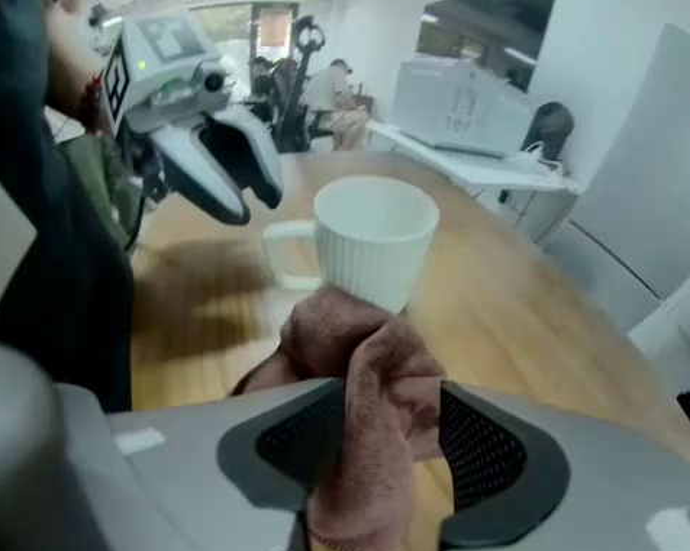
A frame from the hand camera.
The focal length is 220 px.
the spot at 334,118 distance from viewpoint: 72.6 inches
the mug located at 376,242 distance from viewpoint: 5.2 inches
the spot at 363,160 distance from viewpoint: 19.8 inches
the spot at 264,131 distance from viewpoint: 7.4 inches
